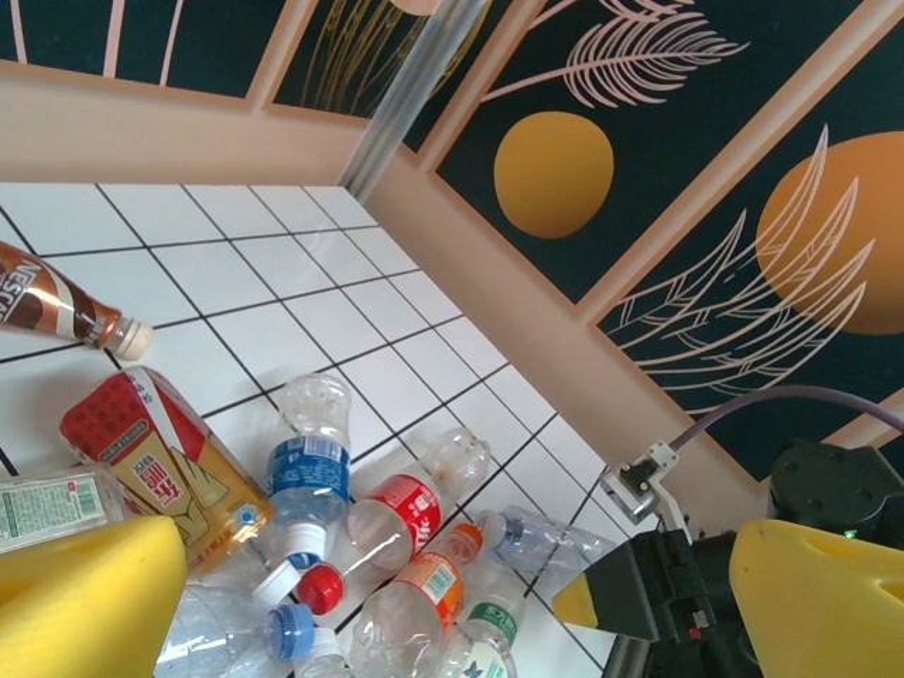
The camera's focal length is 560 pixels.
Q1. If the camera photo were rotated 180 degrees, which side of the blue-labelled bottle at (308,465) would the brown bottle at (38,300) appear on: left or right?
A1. right

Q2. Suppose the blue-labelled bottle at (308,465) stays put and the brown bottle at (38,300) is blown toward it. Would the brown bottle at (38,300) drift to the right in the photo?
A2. yes

